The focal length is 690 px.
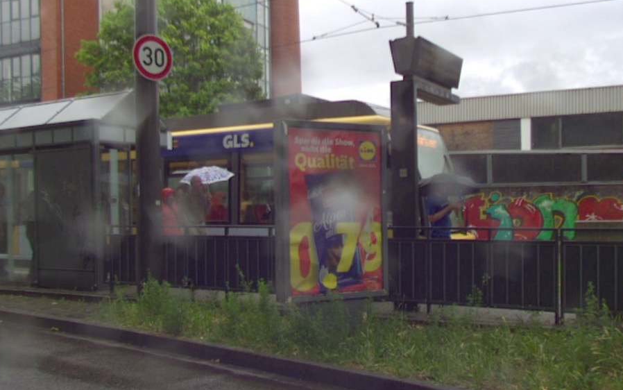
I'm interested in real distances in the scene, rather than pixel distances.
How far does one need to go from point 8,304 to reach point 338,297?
6172 millimetres

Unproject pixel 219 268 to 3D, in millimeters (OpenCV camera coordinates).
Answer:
(-1238, 968, 9295)

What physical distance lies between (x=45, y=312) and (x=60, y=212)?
1938 mm

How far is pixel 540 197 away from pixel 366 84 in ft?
34.1

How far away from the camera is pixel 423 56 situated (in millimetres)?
8258

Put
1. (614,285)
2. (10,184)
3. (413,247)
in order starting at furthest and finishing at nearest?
(10,184), (413,247), (614,285)

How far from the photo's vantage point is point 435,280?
786cm

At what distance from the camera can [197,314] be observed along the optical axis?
8300mm

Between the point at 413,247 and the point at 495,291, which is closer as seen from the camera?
the point at 495,291

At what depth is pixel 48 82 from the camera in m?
38.0

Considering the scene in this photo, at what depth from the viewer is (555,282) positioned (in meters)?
7.23

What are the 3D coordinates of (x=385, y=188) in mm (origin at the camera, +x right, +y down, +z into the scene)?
(817, -71, 7644)

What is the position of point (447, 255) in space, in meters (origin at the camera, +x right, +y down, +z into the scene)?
(1.52, 0.66, 7.76)

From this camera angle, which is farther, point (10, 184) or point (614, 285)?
point (10, 184)

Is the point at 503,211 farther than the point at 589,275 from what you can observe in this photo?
Yes

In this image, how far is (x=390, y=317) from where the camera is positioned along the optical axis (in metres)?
7.60

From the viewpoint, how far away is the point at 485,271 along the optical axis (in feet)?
24.8

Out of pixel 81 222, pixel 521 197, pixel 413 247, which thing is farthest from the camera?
pixel 521 197

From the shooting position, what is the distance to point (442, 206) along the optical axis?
8793 mm

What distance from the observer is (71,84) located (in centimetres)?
3878

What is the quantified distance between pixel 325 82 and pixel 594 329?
11.9 feet

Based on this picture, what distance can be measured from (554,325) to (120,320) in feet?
16.6

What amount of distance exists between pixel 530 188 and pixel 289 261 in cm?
1113
